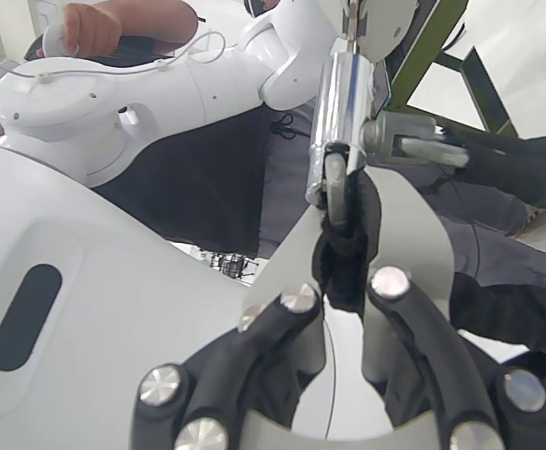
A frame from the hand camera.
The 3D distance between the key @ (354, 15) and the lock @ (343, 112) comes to 2 inches.
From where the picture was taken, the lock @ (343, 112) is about 4 inches away.
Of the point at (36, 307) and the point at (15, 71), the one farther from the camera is the point at (15, 71).
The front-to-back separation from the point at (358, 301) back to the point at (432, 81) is 37 inches.
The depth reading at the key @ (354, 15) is 5 inches.
